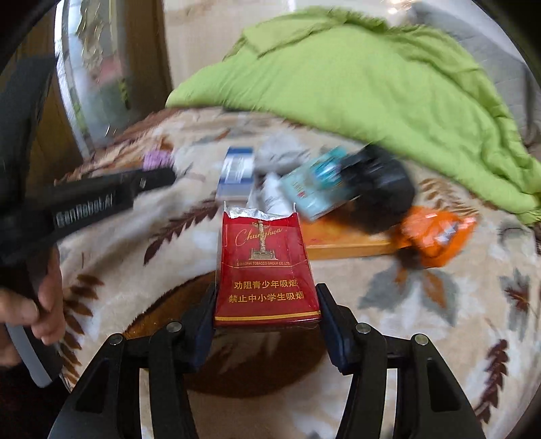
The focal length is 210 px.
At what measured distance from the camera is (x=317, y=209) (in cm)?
16.5

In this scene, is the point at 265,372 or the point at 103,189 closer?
the point at 103,189

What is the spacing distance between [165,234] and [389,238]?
215 mm

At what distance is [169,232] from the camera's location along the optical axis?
0.197m

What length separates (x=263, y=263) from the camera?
11.5 cm

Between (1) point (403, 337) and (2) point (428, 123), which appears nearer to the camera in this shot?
(1) point (403, 337)

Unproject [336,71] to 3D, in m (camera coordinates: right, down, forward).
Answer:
(0.161, -0.372, 0.348)

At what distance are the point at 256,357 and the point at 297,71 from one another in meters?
0.527

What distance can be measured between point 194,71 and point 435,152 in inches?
43.88

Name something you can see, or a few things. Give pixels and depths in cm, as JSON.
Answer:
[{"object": "torn red cigarette pack", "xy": [267, 274], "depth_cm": 11.1}]

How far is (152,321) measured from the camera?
0.433 ft

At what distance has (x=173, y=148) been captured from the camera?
337 mm

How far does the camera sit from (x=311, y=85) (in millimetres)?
366

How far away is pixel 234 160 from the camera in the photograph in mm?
229

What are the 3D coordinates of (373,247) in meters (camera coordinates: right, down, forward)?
(0.094, 0.012, 0.166)

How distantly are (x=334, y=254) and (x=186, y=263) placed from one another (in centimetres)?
13.0

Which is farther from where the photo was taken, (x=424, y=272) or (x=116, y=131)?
(x=116, y=131)

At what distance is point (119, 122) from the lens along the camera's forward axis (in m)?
0.655
